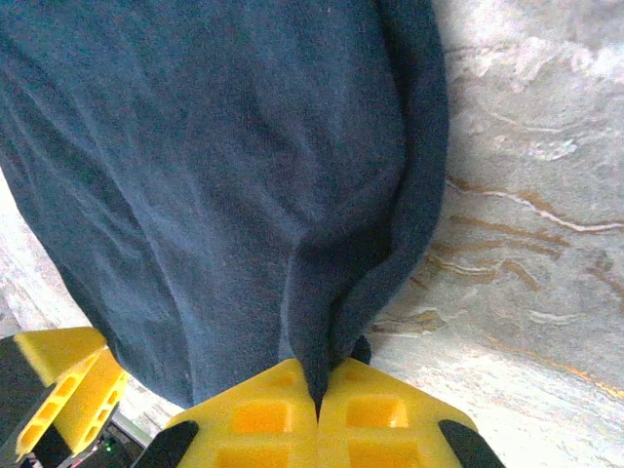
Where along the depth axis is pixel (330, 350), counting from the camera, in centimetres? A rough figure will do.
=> 9
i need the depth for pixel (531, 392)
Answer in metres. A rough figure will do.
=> 0.09
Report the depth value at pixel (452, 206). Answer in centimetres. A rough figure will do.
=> 8
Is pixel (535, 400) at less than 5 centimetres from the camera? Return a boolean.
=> False
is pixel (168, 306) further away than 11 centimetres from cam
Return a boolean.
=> True
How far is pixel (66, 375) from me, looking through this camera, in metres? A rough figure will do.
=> 0.20
